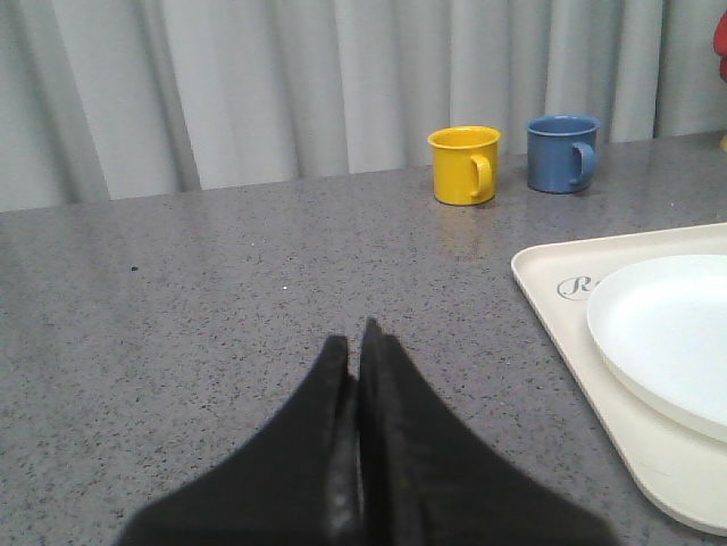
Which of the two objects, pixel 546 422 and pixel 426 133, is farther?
pixel 426 133

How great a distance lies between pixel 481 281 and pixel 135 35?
49.9 centimetres

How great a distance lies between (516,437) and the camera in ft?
1.023

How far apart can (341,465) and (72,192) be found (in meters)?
0.784

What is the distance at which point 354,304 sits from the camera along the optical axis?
1.488 feet

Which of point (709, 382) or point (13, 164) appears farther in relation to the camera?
point (13, 164)

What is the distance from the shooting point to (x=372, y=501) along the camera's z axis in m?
0.090

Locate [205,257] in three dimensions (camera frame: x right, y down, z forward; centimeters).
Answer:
(-16.0, 1.0, 56.1)

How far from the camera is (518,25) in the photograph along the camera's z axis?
0.690 meters

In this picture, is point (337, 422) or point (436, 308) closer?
point (337, 422)

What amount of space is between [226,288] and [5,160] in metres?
0.416

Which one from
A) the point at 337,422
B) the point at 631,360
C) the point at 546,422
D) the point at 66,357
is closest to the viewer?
the point at 337,422

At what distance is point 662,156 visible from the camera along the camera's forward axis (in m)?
0.691

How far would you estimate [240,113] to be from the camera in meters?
0.703

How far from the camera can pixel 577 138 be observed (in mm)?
580

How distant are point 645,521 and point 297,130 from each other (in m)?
0.589

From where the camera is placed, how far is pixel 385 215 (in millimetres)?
614

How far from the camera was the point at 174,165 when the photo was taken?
2.423 feet

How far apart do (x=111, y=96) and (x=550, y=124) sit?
523 mm

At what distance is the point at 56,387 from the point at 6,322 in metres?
0.133

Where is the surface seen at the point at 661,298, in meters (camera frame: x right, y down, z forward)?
(0.216, 0.037, 0.407)

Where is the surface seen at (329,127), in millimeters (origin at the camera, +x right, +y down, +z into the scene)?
(-45, -158, 734)

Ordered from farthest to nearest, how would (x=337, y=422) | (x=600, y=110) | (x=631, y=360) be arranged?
(x=600, y=110) > (x=631, y=360) > (x=337, y=422)
